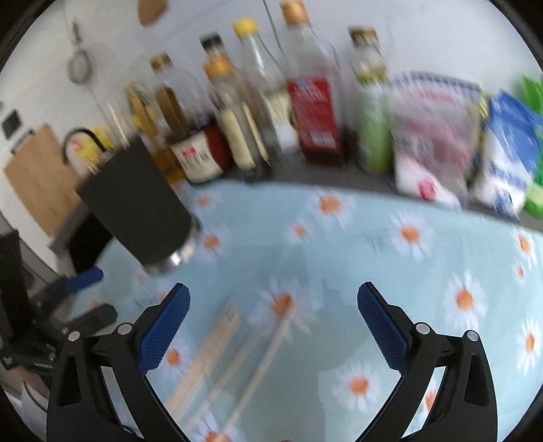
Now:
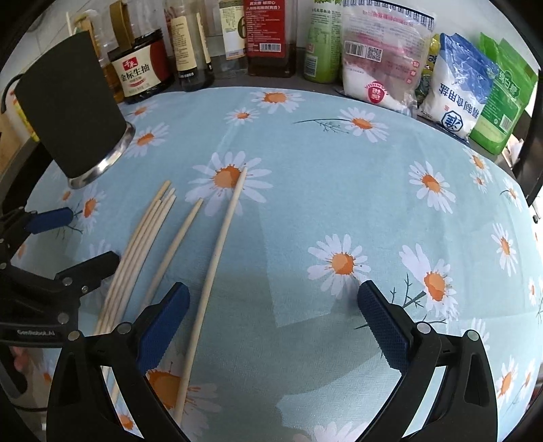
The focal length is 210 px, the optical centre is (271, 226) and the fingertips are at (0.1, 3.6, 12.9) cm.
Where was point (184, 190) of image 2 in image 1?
[247, 312]
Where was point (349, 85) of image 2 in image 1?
[401, 182]
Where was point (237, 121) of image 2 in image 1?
[294, 237]
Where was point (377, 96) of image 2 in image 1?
[428, 192]
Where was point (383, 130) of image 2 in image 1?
[430, 241]
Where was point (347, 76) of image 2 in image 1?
[398, 172]
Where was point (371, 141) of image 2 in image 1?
[416, 259]
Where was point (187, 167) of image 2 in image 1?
[250, 286]
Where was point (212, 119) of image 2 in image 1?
[272, 230]
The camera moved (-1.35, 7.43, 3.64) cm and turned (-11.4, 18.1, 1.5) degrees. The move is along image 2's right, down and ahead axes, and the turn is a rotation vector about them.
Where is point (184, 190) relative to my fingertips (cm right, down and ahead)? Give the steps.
In image 1: (247, 312)
Lens distortion: too large to triangulate
Depth by eye ≈ 15.2 cm
Right of the camera ≈ -6.8 cm
Down from the camera ≈ -2.7 cm
Offset = (right, down, depth) - fingertips = (-6.8, -2.7, 15.2) - (0.1, 3.6, 12.9) = (-6.9, -6.3, 2.3) cm
Is that point where the fingertips would close? no
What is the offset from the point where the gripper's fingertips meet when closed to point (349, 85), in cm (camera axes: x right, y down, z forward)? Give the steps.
In image 1: (401, 182)
Lens distortion: too large to triangulate
Depth by eye ≈ 21.1 cm
Right of the camera ≈ 10.1 cm
Down from the camera ≈ -18.1 cm
Offset = (right, down, depth) - fingertips = (10.1, -18.1, 21.1) - (0.1, 3.6, 12.9) = (10.0, -21.7, 8.2) cm
Is that point where the fingertips would close? no
